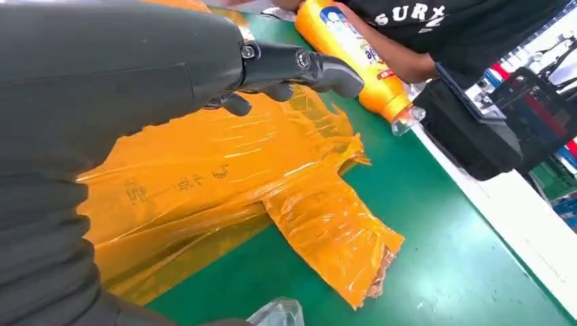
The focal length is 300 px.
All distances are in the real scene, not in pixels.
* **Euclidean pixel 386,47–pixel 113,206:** 70.6 centimeters.
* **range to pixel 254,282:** 22.2 centimeters.
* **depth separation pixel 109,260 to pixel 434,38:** 50.9 centimeters.
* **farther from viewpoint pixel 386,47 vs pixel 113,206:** Pixel 386,47.
